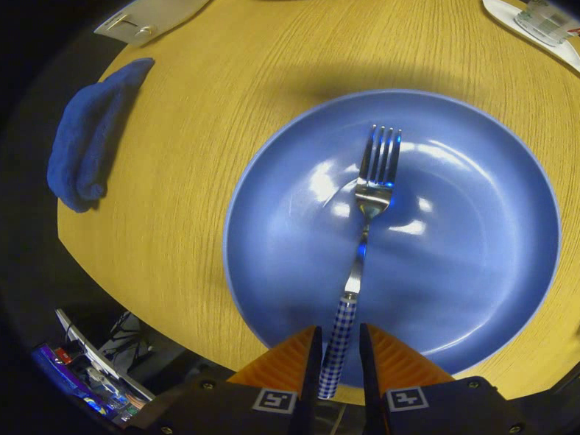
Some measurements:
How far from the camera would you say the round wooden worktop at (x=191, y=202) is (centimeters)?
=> That's 18 cm.
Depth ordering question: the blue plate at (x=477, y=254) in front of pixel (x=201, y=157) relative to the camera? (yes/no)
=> yes
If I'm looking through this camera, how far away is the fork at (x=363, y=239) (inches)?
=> It's 5 in away.
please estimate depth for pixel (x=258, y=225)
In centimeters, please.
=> 14 cm, roughly.
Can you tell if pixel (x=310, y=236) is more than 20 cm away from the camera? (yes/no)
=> no
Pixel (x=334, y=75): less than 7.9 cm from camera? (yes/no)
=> no
